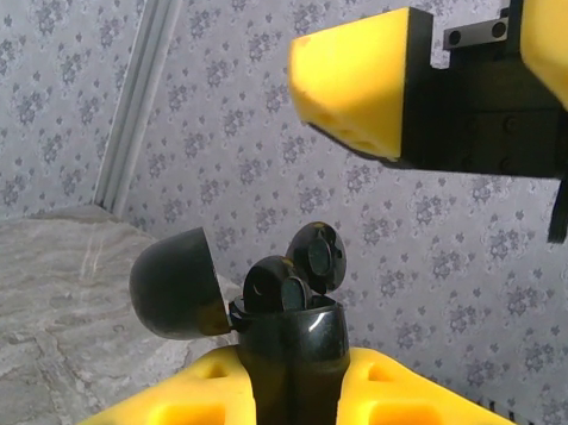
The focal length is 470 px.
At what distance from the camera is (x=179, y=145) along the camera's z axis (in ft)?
2.709

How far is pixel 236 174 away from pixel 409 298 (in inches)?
13.45

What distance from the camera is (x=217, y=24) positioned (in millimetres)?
765

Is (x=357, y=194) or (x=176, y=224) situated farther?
(x=176, y=224)

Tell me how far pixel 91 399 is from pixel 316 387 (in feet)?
1.402

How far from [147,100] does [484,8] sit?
0.557 meters

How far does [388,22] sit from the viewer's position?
0.542 feet

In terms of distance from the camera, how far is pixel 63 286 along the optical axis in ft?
1.899

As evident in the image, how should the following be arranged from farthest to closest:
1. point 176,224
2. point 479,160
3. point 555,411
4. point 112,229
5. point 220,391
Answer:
point 176,224 → point 112,229 → point 555,411 → point 479,160 → point 220,391

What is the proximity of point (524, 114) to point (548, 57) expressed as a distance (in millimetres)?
76

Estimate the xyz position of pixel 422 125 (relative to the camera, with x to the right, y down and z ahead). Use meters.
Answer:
(0.048, -0.030, 0.162)

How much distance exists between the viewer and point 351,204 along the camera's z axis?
720 mm

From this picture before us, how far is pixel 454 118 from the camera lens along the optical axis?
0.515 ft

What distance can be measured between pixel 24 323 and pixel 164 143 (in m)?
0.423

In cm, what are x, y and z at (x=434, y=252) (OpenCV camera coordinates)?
(21.9, 5.9, 68.3)

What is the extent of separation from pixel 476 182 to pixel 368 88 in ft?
1.771

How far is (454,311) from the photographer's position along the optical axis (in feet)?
2.247

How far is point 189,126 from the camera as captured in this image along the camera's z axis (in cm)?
81.1

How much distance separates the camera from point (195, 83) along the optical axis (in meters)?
0.795

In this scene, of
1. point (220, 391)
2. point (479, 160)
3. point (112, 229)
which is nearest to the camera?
point (220, 391)

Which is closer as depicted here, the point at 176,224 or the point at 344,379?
the point at 344,379

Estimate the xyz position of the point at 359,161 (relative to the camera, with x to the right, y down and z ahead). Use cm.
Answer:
(11.3, -7.8, 70.7)

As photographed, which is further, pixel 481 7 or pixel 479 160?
pixel 481 7
